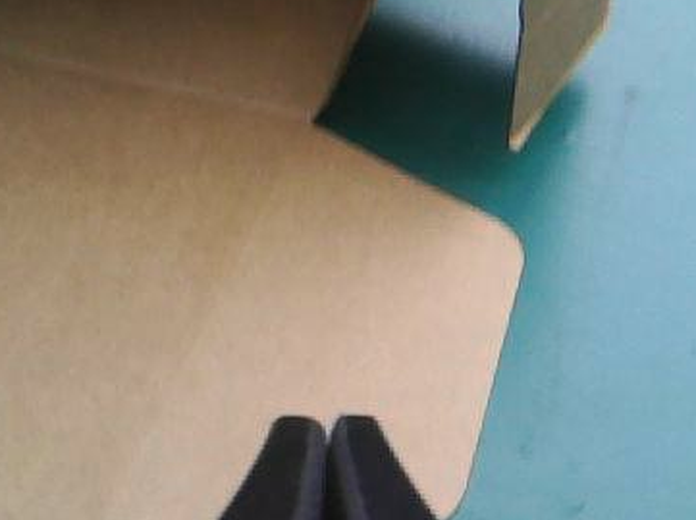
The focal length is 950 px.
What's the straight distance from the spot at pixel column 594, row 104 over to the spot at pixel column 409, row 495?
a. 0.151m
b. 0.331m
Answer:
b
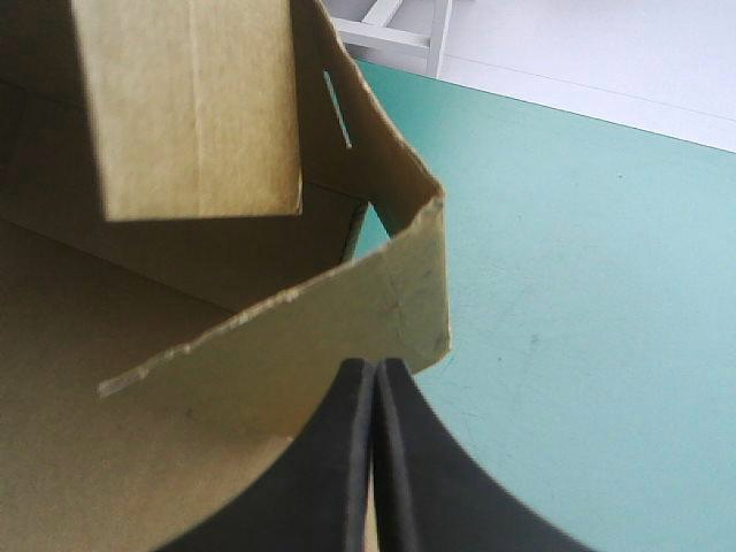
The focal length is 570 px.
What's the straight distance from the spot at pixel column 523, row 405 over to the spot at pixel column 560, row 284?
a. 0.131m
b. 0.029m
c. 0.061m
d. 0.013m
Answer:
a
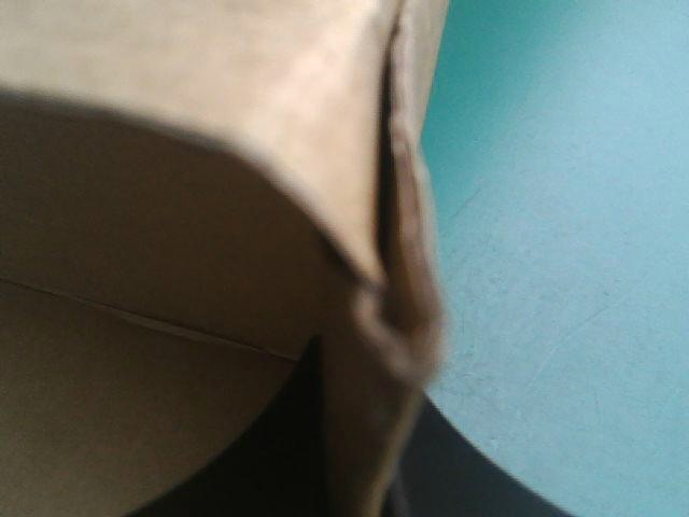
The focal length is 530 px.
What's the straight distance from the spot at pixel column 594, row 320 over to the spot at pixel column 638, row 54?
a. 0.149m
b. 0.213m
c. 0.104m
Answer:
b
